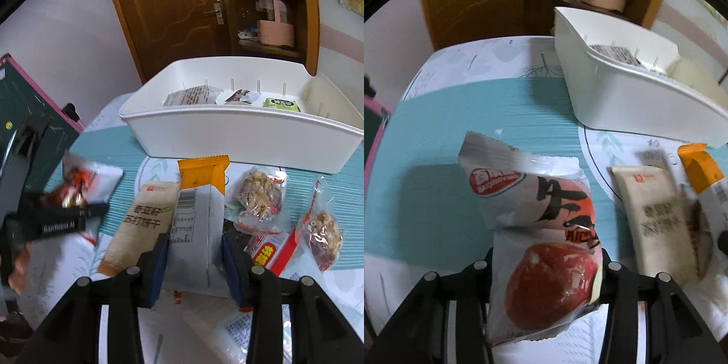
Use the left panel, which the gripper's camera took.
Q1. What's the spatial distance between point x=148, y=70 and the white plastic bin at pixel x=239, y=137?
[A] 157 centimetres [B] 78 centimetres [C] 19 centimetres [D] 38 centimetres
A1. [A]

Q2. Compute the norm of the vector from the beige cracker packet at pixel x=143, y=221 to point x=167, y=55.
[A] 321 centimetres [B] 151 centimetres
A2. [B]

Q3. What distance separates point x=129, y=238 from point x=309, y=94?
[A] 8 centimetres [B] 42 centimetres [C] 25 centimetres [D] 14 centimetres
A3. [B]

